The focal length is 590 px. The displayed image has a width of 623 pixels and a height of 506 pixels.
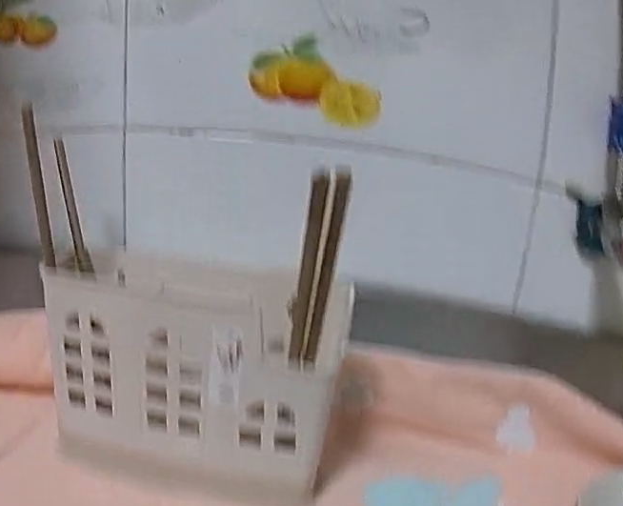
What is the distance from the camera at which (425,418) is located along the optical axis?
46.0 cm

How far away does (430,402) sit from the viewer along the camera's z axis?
0.456 meters

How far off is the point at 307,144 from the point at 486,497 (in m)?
0.299

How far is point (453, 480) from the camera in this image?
42.2 centimetres

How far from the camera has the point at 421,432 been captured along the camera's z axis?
0.463 meters

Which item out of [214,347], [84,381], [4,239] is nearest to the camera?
[214,347]

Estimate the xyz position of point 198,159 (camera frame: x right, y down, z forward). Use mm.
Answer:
(-86, -77, 463)

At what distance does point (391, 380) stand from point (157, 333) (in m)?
0.203

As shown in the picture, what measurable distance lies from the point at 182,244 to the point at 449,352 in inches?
9.20

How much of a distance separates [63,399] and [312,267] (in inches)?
8.29

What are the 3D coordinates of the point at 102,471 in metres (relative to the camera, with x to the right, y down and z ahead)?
(-0.144, 0.149, 0.367)

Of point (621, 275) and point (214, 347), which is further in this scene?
point (621, 275)

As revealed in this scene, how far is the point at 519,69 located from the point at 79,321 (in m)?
0.372

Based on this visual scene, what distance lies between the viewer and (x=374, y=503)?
38.1 cm

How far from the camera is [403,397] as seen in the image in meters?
0.457

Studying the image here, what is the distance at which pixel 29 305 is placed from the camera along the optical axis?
47.3 centimetres

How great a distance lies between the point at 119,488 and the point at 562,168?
1.356 feet

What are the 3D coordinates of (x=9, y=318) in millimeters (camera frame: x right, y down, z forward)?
(-263, 49, 465)

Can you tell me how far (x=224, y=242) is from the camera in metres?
0.479

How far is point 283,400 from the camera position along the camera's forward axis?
341 millimetres

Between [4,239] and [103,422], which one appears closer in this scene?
[103,422]

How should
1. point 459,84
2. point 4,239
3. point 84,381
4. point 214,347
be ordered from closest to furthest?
point 214,347, point 84,381, point 459,84, point 4,239

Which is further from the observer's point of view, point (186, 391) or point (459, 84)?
point (459, 84)
